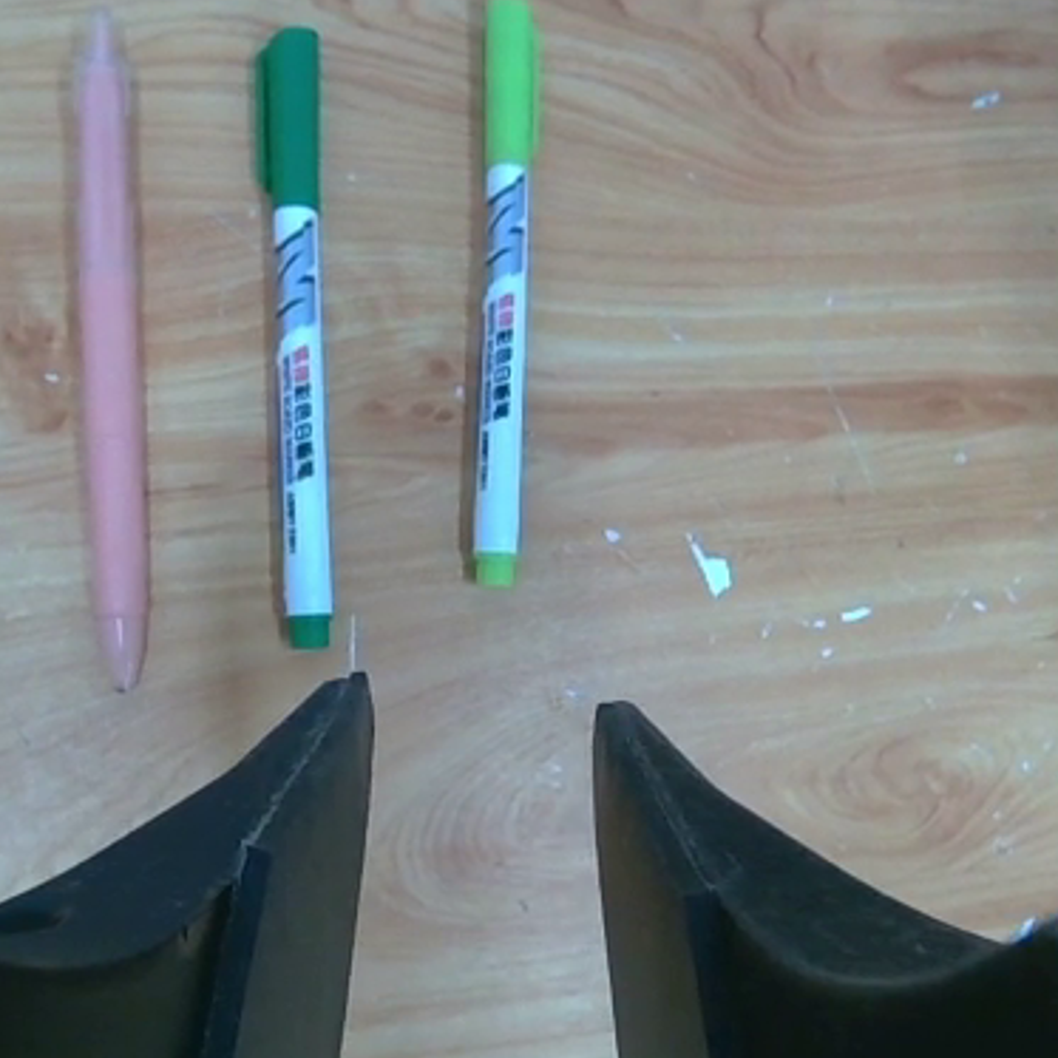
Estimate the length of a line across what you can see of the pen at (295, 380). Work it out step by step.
Actual size ≈ 14.0 cm
Endpoints: (286, 29), (302, 647)
Apparent size = √((302 - 286)² + (647 - 29)²) = 618 px
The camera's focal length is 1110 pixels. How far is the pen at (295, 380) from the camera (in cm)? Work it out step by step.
Distance = focal length · actual size / apparent size = 1110 · 14.0 / 618 = 25.1 cm
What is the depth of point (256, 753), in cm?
12.1
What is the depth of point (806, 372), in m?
0.290
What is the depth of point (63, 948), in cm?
6.7
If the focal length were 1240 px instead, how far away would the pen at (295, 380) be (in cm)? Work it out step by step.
Distance = focal length · actual size / apparent size = 1240 · 14.0 / 618 = 28.1 cm
